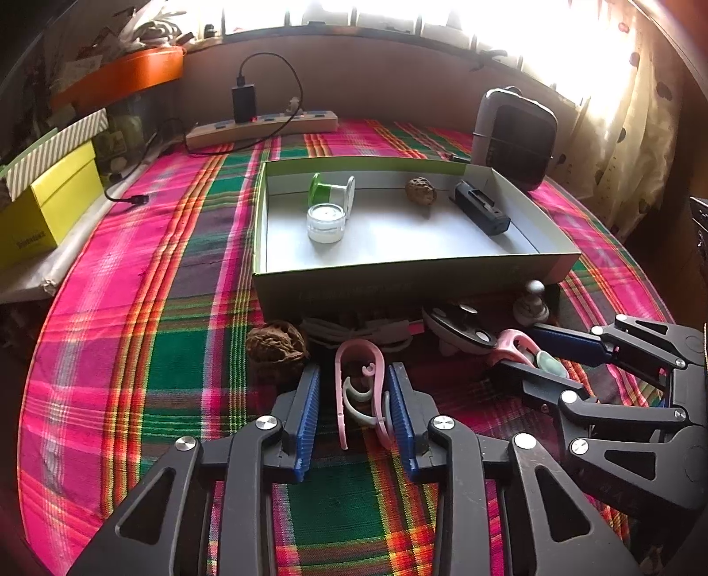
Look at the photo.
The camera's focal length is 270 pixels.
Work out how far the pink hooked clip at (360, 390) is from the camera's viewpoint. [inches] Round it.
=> 5 inches
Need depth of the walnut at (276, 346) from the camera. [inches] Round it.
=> 4 inches
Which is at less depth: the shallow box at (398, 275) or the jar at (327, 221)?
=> The shallow box
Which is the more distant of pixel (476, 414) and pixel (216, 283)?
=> Pixel (216, 283)
